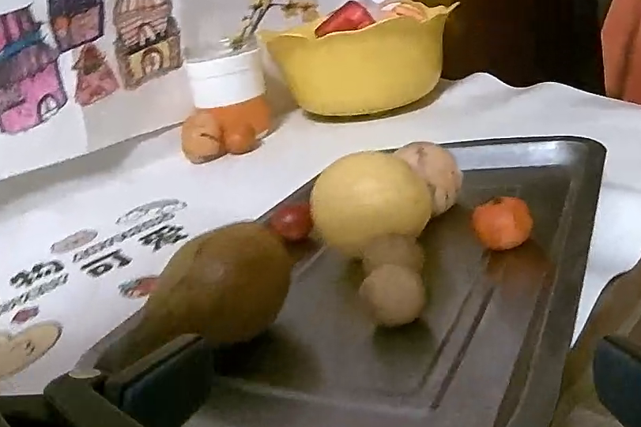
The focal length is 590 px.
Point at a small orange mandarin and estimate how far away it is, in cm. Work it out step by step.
Pixel: (501, 222)
Endpoints: (476, 236), (529, 211)
Span in pixels = √((529 - 476)² + (236 - 211)²) = 59 px
True span ≈ 2.9 cm
Distance = focal length × true span / span in pixels = 590 × 2.9 / 59 = 29.0 cm
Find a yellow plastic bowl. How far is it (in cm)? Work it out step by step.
Pixel: (361, 65)
Endpoints: (283, 76), (442, 55)
Span in pixels = √((442 - 283)² + (76 - 55)²) = 160 px
True span ≈ 16.6 cm
Distance = focal length × true span / span in pixels = 590 × 16.6 / 160 = 61.2 cm
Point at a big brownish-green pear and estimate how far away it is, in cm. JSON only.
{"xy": [227, 286], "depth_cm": 23.0}
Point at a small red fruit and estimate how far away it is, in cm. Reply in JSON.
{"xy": [292, 220], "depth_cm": 34.3}
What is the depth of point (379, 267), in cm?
24.7
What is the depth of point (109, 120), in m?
0.52
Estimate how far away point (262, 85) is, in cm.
58.3
